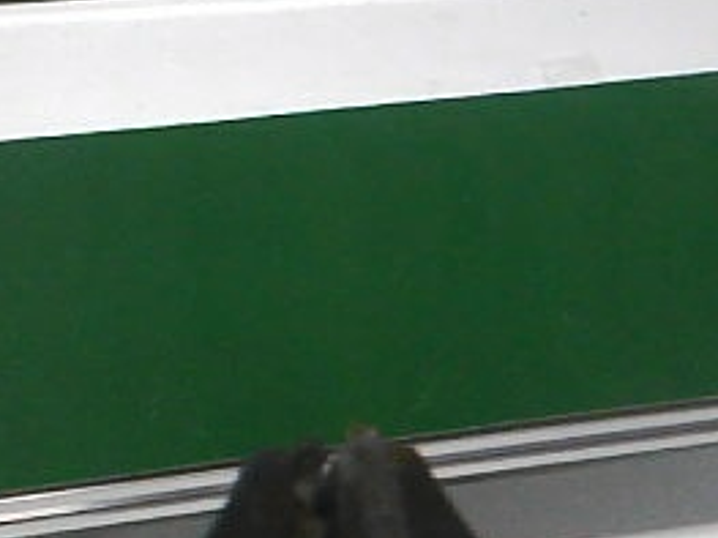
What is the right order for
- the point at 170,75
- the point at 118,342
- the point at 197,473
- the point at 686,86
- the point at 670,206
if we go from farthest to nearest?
the point at 170,75 > the point at 686,86 > the point at 670,206 > the point at 118,342 > the point at 197,473

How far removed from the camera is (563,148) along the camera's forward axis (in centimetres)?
48.9

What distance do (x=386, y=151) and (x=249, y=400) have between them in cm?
12.1

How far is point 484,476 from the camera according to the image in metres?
0.417

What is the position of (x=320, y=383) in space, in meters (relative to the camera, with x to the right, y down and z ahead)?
(-0.012, 0.035, 0.412)

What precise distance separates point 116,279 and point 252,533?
349 millimetres

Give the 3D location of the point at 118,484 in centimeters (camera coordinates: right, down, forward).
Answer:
(-6.9, 6.1, 38.4)

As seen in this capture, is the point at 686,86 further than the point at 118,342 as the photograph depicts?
Yes

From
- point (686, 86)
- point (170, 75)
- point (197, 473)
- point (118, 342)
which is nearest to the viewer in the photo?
point (197, 473)

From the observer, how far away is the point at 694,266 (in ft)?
1.484

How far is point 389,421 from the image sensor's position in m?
0.403

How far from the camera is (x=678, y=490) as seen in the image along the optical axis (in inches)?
18.85

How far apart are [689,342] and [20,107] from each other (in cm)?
31.5

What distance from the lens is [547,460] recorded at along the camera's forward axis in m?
0.416

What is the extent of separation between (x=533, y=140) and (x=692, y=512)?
142 millimetres

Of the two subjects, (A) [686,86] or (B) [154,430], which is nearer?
(B) [154,430]

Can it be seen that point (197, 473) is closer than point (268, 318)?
Yes

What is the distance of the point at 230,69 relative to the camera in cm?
61.6

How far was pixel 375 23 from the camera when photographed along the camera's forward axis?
64.3cm

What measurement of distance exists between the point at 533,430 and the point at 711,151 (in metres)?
0.146

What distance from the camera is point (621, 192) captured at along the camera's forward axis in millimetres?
475

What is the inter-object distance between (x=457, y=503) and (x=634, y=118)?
15.7 cm

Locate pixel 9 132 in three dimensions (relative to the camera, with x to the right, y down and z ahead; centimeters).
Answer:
(-15.2, -5.9, 57.9)
